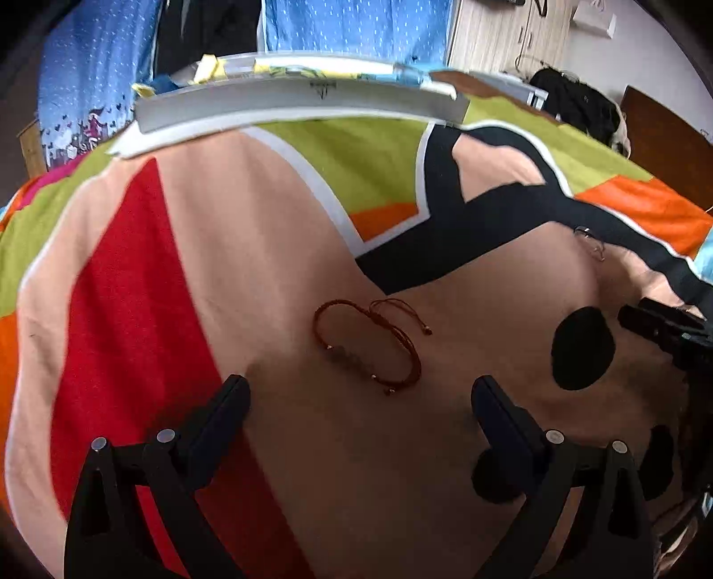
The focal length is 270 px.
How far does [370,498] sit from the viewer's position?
0.085 metres

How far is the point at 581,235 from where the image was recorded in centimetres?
21.4

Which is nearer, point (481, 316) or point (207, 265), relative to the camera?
point (207, 265)

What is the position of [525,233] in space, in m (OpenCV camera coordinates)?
(0.145, -0.058, 0.201)

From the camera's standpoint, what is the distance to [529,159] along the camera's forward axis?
265 millimetres

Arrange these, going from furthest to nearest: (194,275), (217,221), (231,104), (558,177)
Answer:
(558,177), (231,104), (217,221), (194,275)

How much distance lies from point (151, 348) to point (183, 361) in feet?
0.062

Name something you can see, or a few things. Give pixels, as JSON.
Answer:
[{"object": "red cord bracelet", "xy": [367, 345]}]

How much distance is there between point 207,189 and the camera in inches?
6.18

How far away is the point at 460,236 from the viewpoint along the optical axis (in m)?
0.191

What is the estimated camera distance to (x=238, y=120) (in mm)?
180

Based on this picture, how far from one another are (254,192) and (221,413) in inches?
5.63

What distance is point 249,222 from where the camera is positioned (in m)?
0.157

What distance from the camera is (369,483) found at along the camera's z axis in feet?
0.296

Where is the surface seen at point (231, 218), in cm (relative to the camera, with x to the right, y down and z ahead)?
(-8.0, -5.2, 15.4)

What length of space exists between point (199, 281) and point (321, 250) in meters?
0.076

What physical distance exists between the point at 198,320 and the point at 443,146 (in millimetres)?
237

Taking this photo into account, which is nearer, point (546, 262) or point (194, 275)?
point (194, 275)
